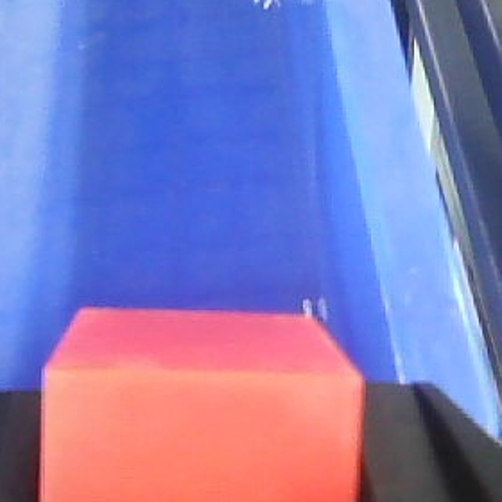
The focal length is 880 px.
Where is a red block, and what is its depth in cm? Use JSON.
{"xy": [201, 434], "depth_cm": 9.2}
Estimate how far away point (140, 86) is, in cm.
47.3
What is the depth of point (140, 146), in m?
0.447
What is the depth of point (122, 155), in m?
0.445
